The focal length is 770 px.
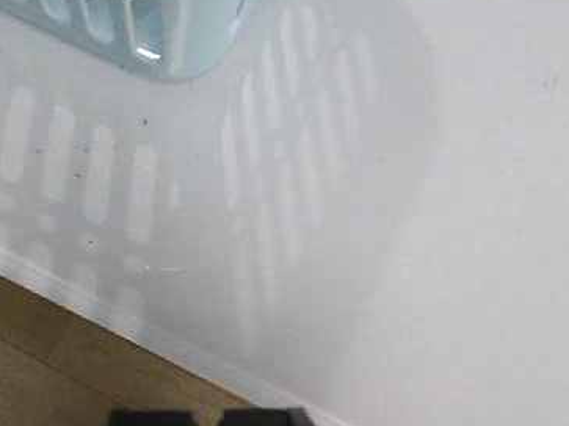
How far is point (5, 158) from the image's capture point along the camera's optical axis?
12.28 inches

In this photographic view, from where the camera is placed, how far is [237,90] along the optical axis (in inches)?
13.35

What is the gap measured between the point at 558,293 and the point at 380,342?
78 millimetres

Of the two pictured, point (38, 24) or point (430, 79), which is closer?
point (38, 24)

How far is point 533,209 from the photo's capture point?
34.5 cm

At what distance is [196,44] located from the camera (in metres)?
0.296

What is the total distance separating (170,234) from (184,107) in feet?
0.187

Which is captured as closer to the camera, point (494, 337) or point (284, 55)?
point (494, 337)

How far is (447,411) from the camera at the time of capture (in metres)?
0.312

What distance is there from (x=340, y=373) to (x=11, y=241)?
0.468 ft

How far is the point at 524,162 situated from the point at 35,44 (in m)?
0.217

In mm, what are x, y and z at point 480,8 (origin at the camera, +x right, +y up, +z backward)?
(87, 92, -371)

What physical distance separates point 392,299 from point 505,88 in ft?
0.364

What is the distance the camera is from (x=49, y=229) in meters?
0.306

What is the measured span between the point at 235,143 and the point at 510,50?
0.433 ft

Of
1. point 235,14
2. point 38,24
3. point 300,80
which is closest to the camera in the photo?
point 235,14

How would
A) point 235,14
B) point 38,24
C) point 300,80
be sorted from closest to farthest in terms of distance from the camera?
point 235,14 < point 38,24 < point 300,80

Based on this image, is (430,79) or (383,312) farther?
(430,79)

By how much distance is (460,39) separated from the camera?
0.364 meters

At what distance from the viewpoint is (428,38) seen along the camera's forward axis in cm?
36.2

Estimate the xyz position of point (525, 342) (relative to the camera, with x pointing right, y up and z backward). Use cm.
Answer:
(9.7, -5.3, -32.6)

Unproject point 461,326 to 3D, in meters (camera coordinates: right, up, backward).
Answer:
(0.071, -0.047, -0.324)

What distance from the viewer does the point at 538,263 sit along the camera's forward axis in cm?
33.7
